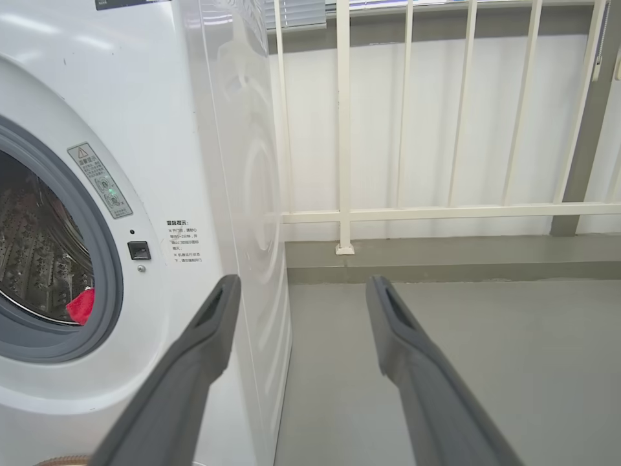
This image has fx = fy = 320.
What depth would a depth sensor at the camera report for the white railing at (461, 210)? Measure in mm. A rough figure will do. Spell it out.

One thousand one hundred twenty millimetres

Looking from the camera, how much further away is the surface at (460, 243) than the surface at (241, 243)? Measure in mm. A rough figure will do. Spell it out.

Eight hundred forty-five millimetres

Say whether the surface at (418, 112) sits closer to the lens than the surface at (559, 333) does.

No

Roughly how much farther back than the surface at (112, 107) is the surface at (411, 190)? Measure in mm. A rough figure will do. Spell it out.

Nine hundred seventeen millimetres

How far does the surface at (26, 334) lie from the point of view of this shot? Measure in mm. A rough figure will do. Spell it out.

Four hundred twenty-nine millimetres

What's the spatial distance between the surface at (559, 333) and the white railing at (461, 210)? Measure in mm. A rough figure will do. Spell it out.

Four hundred sixty-one millimetres

